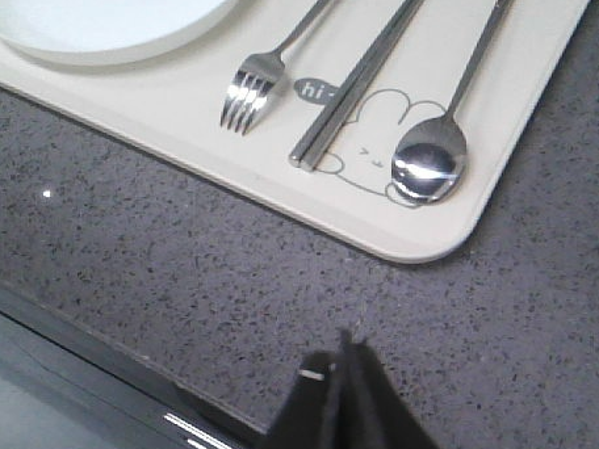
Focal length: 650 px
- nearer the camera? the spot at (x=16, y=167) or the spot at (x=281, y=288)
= spot at (x=281, y=288)
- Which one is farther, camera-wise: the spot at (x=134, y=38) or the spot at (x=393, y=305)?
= spot at (x=134, y=38)
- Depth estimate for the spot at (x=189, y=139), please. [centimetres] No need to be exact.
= 35
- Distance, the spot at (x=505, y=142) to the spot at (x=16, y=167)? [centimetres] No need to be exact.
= 26
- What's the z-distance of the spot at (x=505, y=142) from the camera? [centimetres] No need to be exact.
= 34
